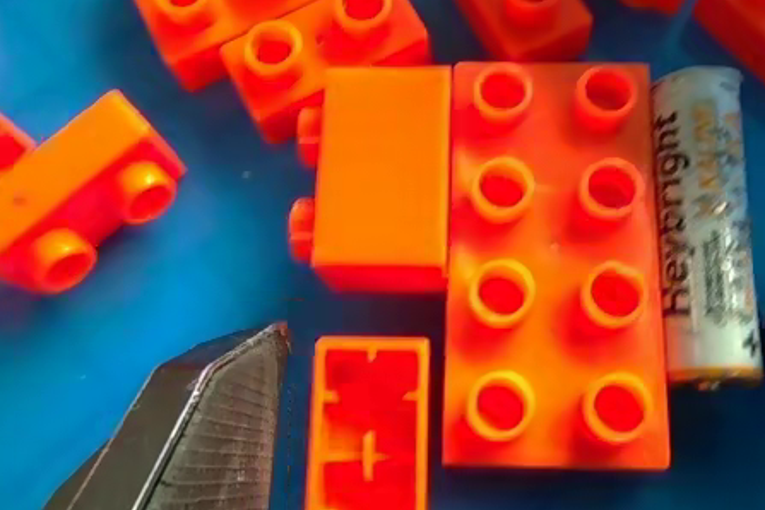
<question>Would a robot be mistaken if it reported that the orange brick @ (557, 339) appears right of the grey-silver battery @ (709, 284) in the camera image?</question>
<answer>yes</answer>
<question>As a shutter curtain closes across the frame starting from the right, which is hidden last, the orange brick @ (557, 339) or the grey-silver battery @ (709, 284)?</question>
<answer>the orange brick</answer>
